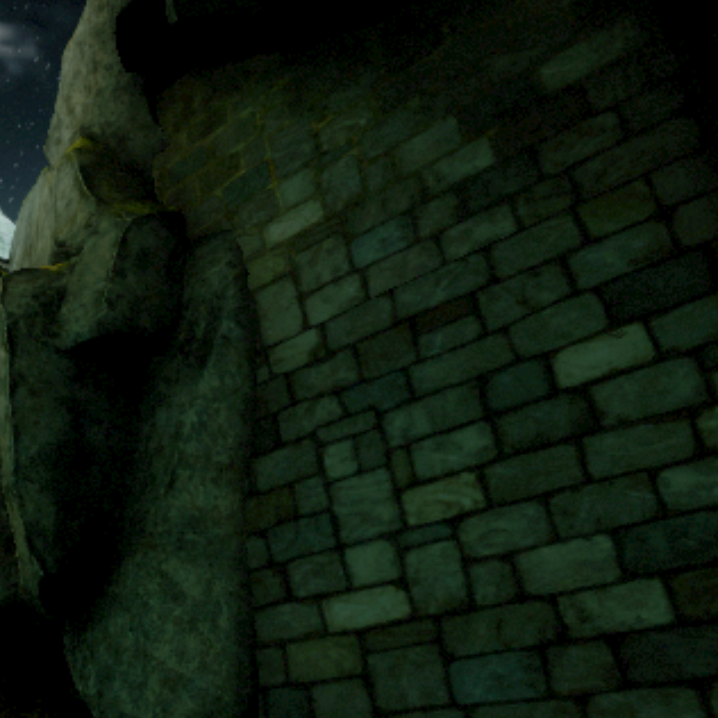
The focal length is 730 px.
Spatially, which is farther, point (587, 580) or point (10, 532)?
point (10, 532)

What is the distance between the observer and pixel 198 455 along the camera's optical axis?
911cm

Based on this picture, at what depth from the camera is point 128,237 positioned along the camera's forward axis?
9829mm

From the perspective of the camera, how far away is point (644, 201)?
294 inches

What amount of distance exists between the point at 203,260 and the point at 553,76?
4.85 m

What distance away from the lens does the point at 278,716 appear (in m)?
8.09

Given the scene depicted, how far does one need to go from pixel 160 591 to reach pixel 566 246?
6212 mm

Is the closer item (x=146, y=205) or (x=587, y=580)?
(x=587, y=580)

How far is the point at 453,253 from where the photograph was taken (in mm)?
8287

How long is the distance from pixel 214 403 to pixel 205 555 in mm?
1920

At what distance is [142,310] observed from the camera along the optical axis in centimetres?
964

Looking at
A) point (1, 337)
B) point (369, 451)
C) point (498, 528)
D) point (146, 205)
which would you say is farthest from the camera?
point (146, 205)

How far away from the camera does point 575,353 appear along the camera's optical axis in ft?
24.4

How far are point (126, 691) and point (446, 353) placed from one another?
5678mm

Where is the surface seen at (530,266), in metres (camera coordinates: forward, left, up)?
(7.84, -1.69, 0.94)

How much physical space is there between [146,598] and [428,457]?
4078 mm

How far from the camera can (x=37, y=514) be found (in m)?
8.84

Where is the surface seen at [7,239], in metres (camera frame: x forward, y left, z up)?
(36.99, 19.00, 6.48)

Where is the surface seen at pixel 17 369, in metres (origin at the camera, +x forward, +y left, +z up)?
(9.36, 4.70, -0.13)

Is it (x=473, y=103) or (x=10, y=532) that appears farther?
(x=10, y=532)

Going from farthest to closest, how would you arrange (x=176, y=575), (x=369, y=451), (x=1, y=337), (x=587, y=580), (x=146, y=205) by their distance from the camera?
(x=146, y=205)
(x=1, y=337)
(x=176, y=575)
(x=369, y=451)
(x=587, y=580)

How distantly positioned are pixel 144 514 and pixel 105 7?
8.56 meters

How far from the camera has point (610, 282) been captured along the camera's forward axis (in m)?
7.44
